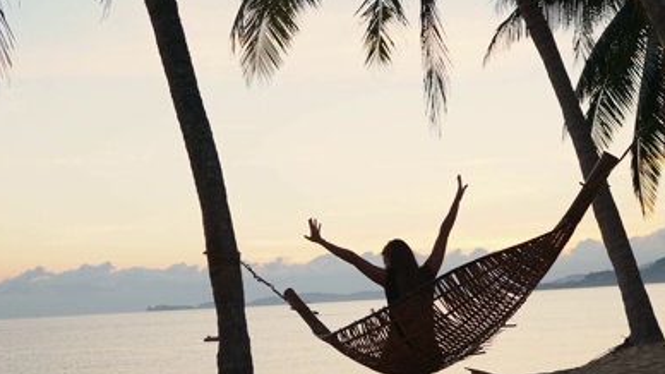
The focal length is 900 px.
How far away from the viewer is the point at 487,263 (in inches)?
166

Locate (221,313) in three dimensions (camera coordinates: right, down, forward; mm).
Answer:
(-676, 769, 5533)

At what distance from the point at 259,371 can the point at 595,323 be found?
70.7 ft

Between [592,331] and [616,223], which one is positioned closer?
[616,223]

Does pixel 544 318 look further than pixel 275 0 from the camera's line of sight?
Yes

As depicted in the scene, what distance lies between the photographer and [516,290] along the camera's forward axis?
171 inches

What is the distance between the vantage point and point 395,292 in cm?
477

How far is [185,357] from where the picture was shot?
41398 millimetres

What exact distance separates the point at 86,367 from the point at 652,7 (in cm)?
3565

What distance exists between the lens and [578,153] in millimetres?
7642

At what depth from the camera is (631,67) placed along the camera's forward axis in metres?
10.9

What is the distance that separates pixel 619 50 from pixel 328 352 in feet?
101

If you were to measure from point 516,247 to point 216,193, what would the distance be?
2062mm

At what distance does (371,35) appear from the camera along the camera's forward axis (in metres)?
9.80

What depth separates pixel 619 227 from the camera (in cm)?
761

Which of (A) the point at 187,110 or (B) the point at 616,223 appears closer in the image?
(A) the point at 187,110

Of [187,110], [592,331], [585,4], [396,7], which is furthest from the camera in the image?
[592,331]

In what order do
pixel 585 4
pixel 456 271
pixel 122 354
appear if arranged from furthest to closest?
pixel 122 354 → pixel 585 4 → pixel 456 271

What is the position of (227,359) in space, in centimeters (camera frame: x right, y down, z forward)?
(-64, 104, 547)

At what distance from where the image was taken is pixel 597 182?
4205 mm

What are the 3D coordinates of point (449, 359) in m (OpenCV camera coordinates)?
(0.59, 0.87, 4.60)

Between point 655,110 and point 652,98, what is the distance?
15cm

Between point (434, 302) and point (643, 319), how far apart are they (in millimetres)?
4040
